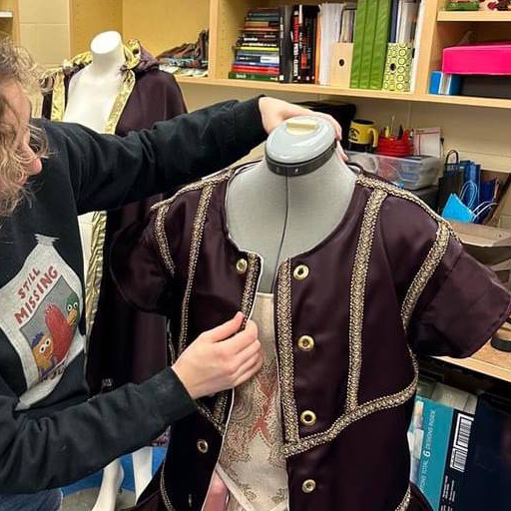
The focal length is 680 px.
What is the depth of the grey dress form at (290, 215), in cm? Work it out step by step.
Edge pixels: (230, 240), (337, 136)
Actual span: about 19.5 cm
Apparent span = sqrt((337 - 230)^2 + (240 - 136)^2) = 149 px
Depth = focal length * actual span / apparent span = 680 * 19.5 / 149 = 89.0 cm
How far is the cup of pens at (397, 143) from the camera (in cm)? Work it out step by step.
Edge pixels: (376, 146), (413, 146)
Actual span: about 10.9 cm
Apparent span = 413 - 376 = 37 px
Depth = focal length * actual span / apparent span = 680 * 10.9 / 37 = 200.3 cm
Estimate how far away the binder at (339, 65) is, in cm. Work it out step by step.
Edge pixels: (343, 42), (338, 88)
Actual span: about 13.6 cm
Apparent span = sqrt((343 - 338)^2 + (88 - 42)^2) = 46 px
Depth = focal length * actual span / apparent span = 680 * 13.6 / 46 = 201.0 cm
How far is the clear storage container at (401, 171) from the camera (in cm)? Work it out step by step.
Edge pixels: (349, 160), (443, 166)
Actual span: about 27.6 cm
Apparent span = sqrt((443 - 349)^2 + (166 - 160)^2) = 94 px
Depth = focal length * actual span / apparent span = 680 * 27.6 / 94 = 199.7 cm
